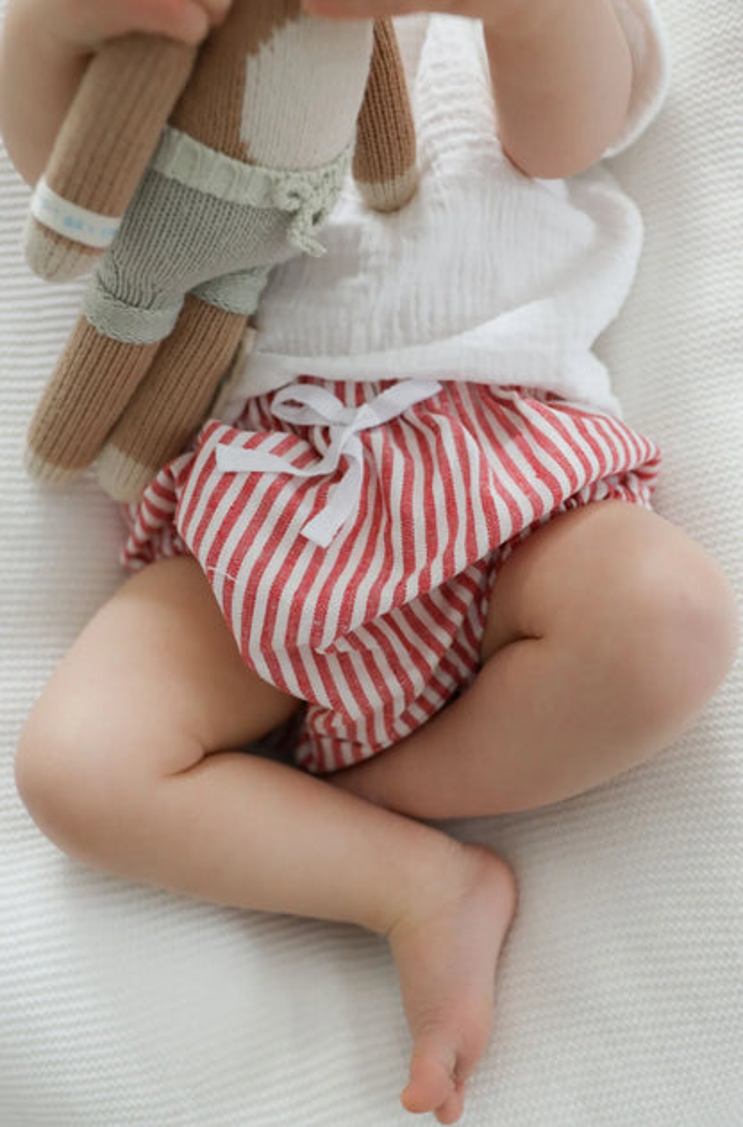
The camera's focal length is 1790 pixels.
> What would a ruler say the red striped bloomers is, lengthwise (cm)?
23.4 cm
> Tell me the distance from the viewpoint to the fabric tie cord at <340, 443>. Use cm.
80.3 cm
